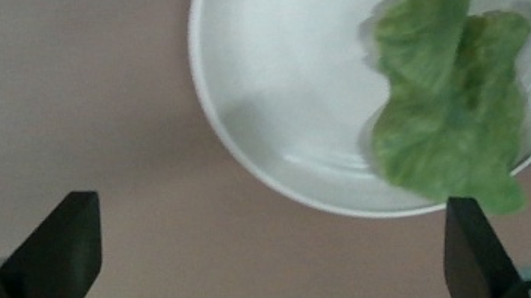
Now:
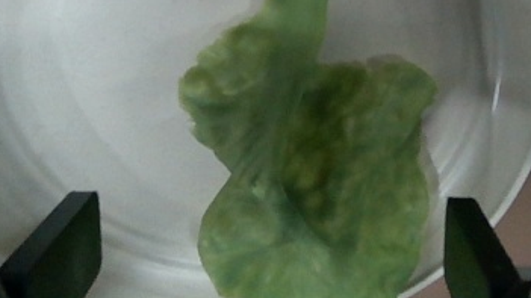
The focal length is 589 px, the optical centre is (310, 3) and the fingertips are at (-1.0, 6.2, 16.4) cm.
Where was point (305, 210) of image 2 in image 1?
[460, 104]
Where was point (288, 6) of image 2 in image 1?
out of view
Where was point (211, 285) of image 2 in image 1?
[375, 180]
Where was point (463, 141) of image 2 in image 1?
out of view
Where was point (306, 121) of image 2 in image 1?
[457, 48]
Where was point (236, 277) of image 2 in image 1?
[399, 168]
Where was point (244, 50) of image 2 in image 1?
[420, 4]
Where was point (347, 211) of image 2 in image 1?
[485, 105]
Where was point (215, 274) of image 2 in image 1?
[384, 167]
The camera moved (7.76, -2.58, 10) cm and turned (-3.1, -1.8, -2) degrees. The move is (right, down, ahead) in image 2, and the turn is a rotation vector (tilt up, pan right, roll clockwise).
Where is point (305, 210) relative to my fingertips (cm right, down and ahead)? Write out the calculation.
Match in image 1: (460, 104)
Lens distortion: small
Corrected for the turn = (460, 104) rotated by (3.1, 1.8, 2) degrees = (475, 78)
Disparity in x = 475 − 305 = 170 px
Pixels from centre = 475 − 310 = 165 px
Depth = (focal length × move right − pixels from centre × move ahead) ÷ disparity = (589 × 7.76 − 165 × 10) ÷ 170 = (4570.64 − 1650) ÷ 170 = 2920.64 ÷ 170 = 17.2 cm
Right of the camera = (x − centre x) × depth ÷ focal length = (305 − 310) × 17.2 ÷ 589 = -0.1 cm
Down from the camera = (y − centre y) × depth ÷ focal length = (210 − 3) × 17.2 ÷ 589 = 6.0 cm
Offset = (right, down, depth) − fingertips = (-0.1, 6.0, 17.2) − (-1.0, 6.2, 16.4) = (0.9, -0.2, 0.8) cm
Between the fingers? maybe
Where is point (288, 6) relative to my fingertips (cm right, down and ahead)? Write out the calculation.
Match in image 1: out of view, so can't triangulate
Estimated depth ≈ 16.4 cm
Right of the camera = (x − centre x) × depth ÷ focal length = (288 − 310) × 16.4 ÷ 589 = -0.6 cm
Down from the camera = (y − centre y) × depth ÷ focal length = (6 − 3) × 16.4 ÷ 589 = 0.1 cm
Offset = (right, down, depth) − fingertips = (-0.6, 0.1, 16.4) − (-1.0, 6.2, 16.4) = (0.4, -6.1, 0.0) cm
Between the fingers? no
